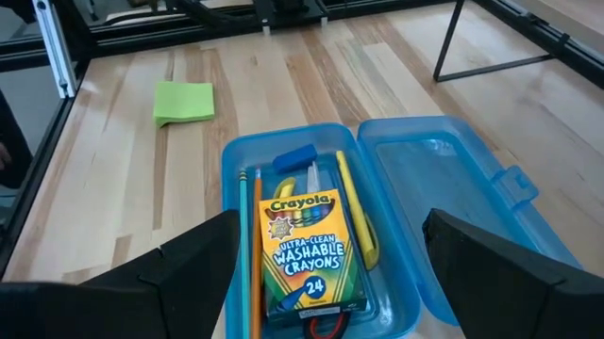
A mislabeled point sits on the orange pencil at (257, 255) although it was supposed to mark the yellow pencil at (354, 212). Is the mistake an offset to the right or left? Return JSON.
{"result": "left"}
If the orange pencil at (257, 255) were shoved straight toward the yellow pencil at (354, 212), which way would it slide in the camera's view, right or left? Return JSON.
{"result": "right"}
Suppose the gripper picks items starting from the bottom of the frame and working up. Which of the orange pencil at (257, 255) or the blue eraser does it pick second? Return JSON.
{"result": "the blue eraser"}
